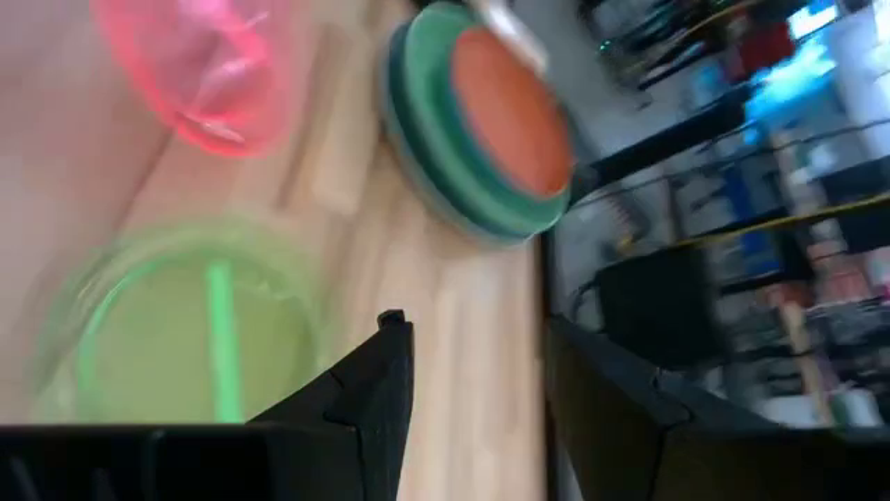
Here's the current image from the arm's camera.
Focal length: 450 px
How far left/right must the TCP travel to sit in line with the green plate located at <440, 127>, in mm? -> 13 millimetres left or so.
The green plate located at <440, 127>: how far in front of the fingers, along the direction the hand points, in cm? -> The green plate located at <440, 127>: 31.0 centimetres.
